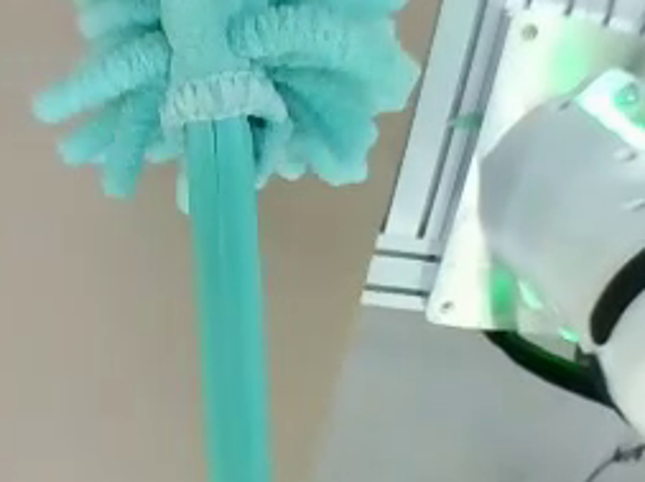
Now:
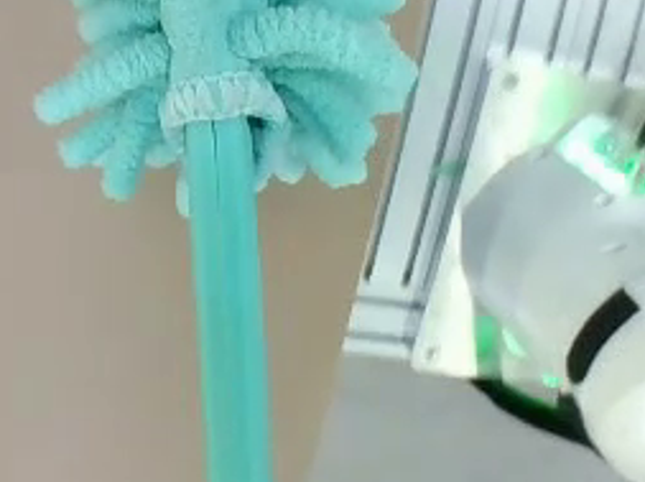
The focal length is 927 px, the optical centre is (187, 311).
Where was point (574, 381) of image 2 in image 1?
[597, 342]
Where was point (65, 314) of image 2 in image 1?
[77, 275]
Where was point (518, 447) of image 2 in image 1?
[532, 398]
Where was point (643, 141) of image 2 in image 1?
out of view
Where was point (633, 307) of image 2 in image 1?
out of view
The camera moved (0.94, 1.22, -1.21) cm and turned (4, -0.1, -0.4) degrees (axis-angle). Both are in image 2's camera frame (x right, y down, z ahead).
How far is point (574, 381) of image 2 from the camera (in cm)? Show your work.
Match in image 1: (597, 342)
Lens distortion: too large to triangulate
Estimated depth ≈ 47.0 cm
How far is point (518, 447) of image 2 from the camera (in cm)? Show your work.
Match in image 1: (532, 398)
Lens distortion: too large to triangulate
Estimated depth ≈ 163.6 cm
